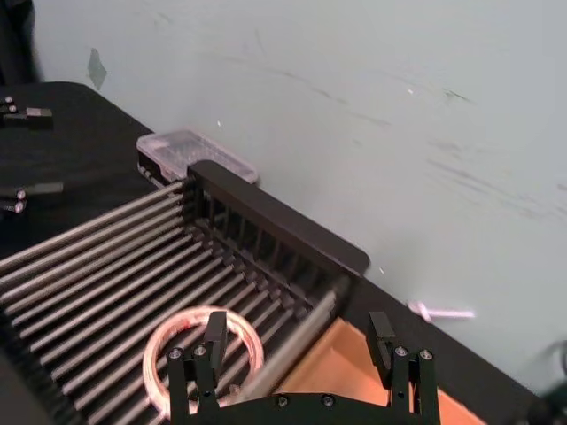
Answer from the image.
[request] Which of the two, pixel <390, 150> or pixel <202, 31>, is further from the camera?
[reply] Pixel <202, 31>.
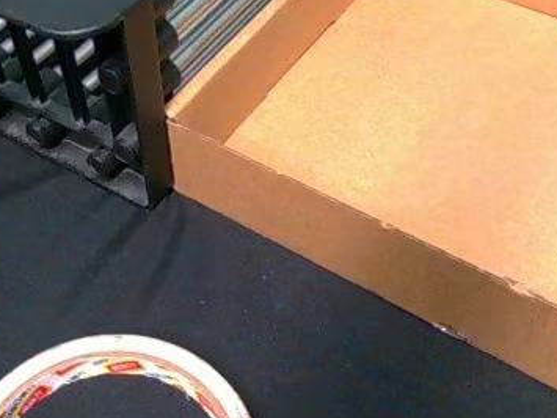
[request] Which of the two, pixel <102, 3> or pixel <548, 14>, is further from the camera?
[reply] Pixel <548, 14>.
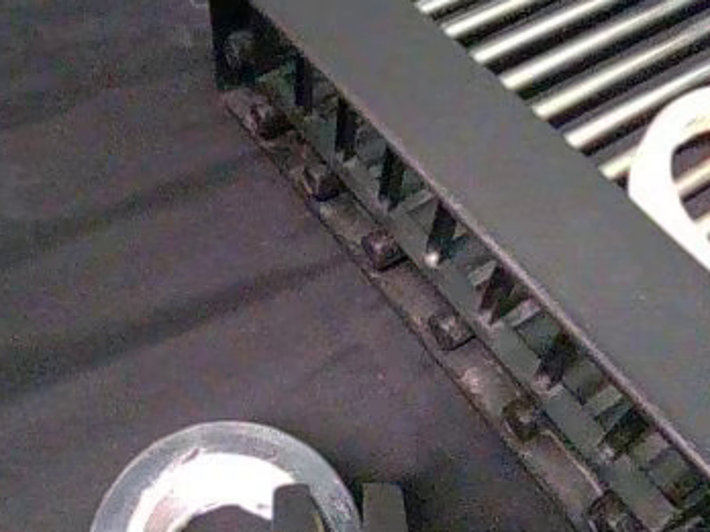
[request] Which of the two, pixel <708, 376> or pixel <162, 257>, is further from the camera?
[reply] Pixel <162, 257>.
